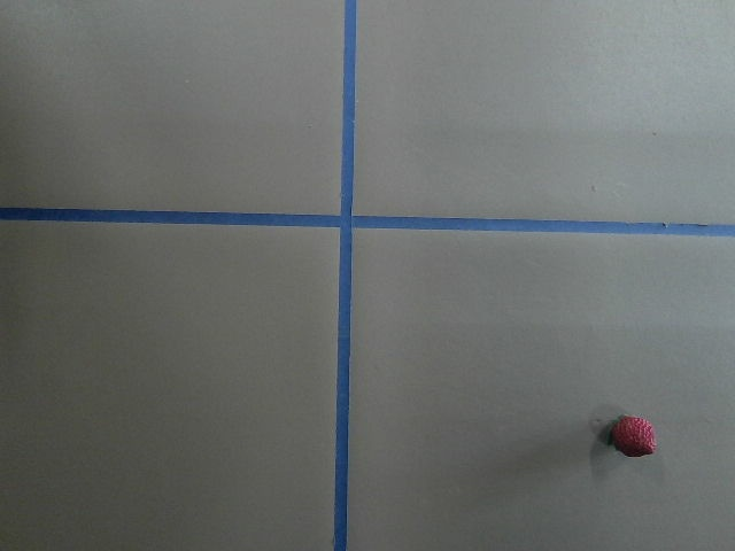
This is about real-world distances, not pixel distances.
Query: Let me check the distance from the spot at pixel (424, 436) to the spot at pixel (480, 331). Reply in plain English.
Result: Around 9.6cm.
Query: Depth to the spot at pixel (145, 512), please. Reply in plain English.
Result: I'd estimate 41.5cm.
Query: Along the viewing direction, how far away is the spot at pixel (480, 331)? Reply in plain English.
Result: The spot at pixel (480, 331) sits about 43.5cm away.
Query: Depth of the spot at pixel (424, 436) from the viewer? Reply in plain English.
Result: Approximately 42.7cm.
